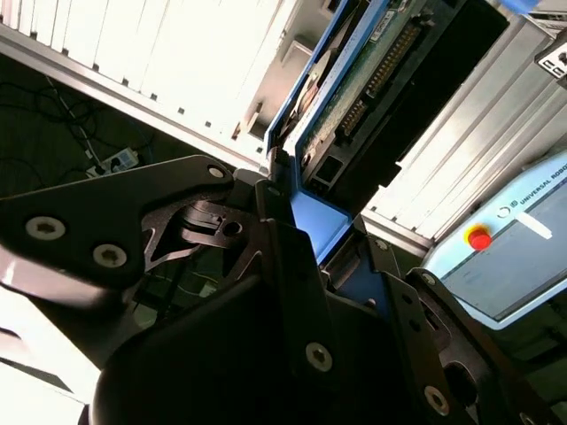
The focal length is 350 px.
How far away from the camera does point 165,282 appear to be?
1704mm

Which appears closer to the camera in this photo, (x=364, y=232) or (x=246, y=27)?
(x=364, y=232)

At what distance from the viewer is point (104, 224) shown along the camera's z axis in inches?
2.89

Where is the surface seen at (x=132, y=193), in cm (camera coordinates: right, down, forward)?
(-3.6, -0.4, 8.5)

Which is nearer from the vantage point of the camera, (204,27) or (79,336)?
(79,336)

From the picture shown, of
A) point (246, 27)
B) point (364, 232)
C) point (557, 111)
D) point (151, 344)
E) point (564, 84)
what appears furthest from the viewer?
point (557, 111)

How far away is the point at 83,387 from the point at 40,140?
1646 mm

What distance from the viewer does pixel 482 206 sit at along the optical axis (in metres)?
0.507

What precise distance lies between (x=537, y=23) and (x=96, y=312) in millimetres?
516

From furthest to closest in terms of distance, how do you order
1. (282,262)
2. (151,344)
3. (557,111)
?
(557,111) > (282,262) > (151,344)

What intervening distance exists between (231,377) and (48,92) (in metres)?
1.576

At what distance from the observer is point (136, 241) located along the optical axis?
74 millimetres

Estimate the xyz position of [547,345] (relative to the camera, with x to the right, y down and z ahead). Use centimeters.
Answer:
(146.3, 74.5, 191.0)

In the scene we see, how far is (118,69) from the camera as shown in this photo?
45.3 centimetres

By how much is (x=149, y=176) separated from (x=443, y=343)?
0.100m

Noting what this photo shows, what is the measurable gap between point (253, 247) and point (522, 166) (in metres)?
0.541

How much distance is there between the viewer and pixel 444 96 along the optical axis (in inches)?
4.34

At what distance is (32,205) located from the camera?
69mm

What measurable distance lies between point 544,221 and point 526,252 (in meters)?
0.059

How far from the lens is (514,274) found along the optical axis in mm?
567

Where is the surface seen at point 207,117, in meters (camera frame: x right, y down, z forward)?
(-0.103, -0.129, 0.482)

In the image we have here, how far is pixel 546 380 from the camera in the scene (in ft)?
6.638

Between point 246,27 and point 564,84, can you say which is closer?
point 564,84
